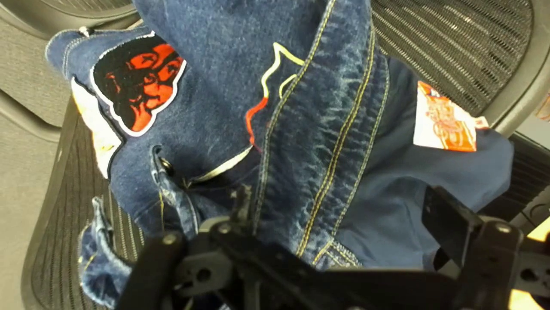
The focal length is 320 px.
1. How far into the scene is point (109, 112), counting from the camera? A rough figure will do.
31 centimeters
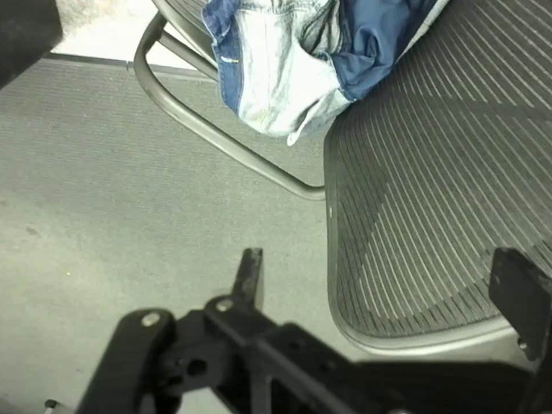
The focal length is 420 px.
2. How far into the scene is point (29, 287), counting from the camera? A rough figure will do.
221 centimeters
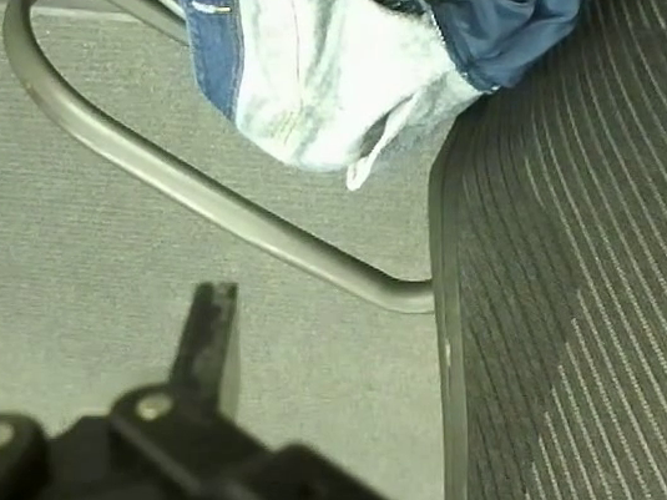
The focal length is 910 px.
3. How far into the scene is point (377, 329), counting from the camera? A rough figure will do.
165 centimeters
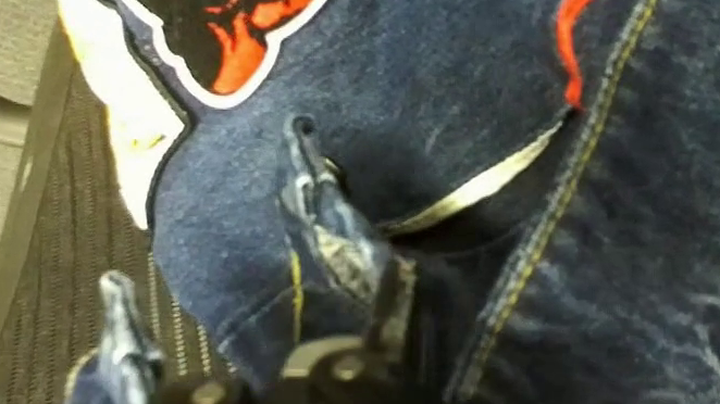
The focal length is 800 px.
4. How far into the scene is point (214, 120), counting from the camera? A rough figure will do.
27 centimeters
